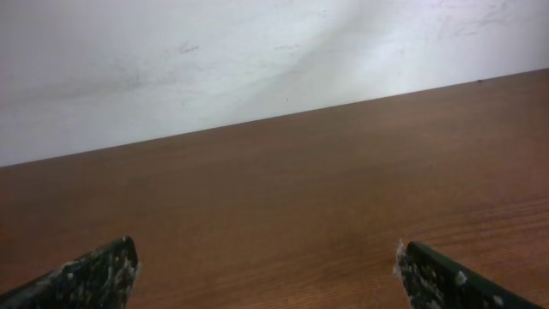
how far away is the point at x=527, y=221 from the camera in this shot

It's about 0.300 metres away.

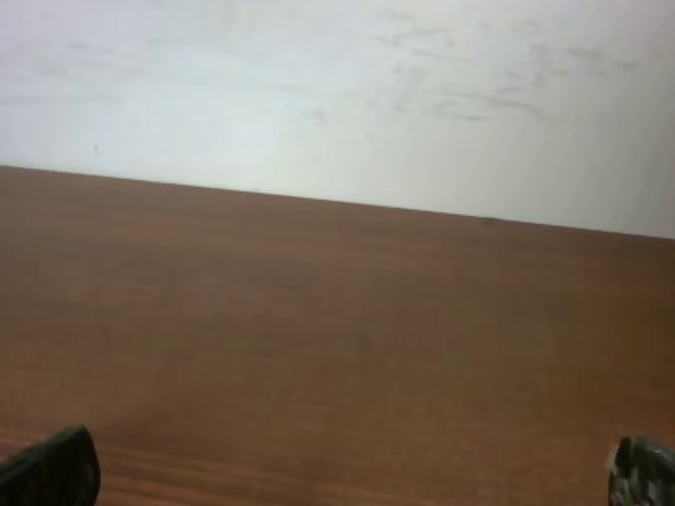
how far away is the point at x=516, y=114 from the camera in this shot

It's about 0.570 metres away.

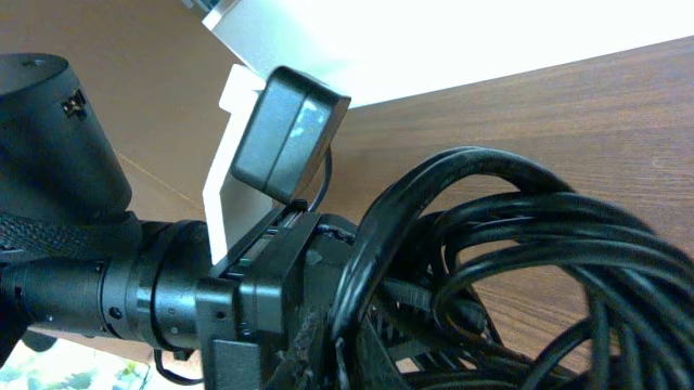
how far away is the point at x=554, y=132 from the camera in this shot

It's about 0.489 metres away.

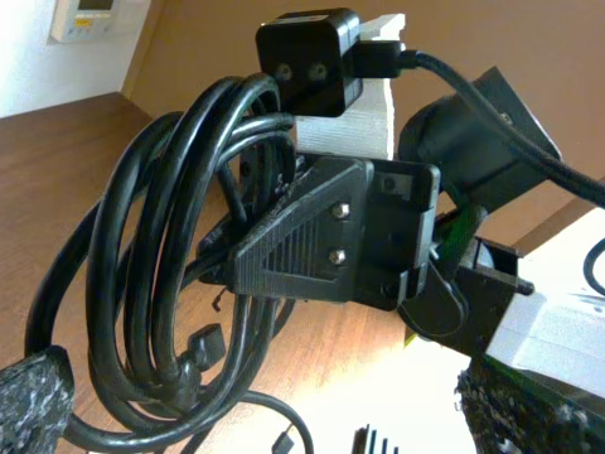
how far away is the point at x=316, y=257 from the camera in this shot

It's about 0.177 metres away.

